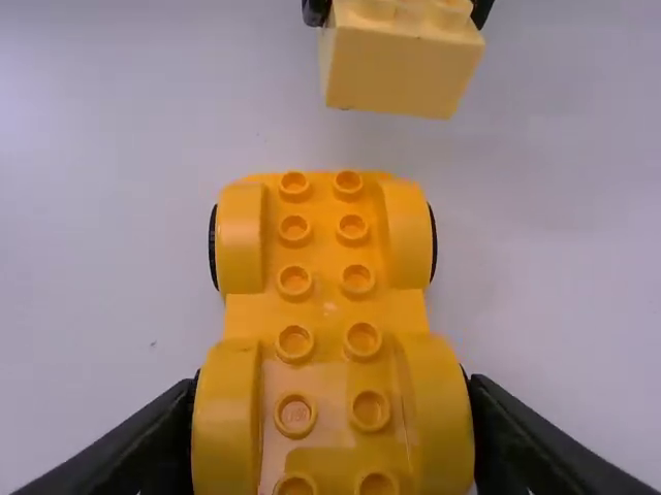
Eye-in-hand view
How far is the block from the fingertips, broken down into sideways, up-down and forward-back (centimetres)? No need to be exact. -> Right by 1 cm / up by 7 cm / forward by 3 cm.
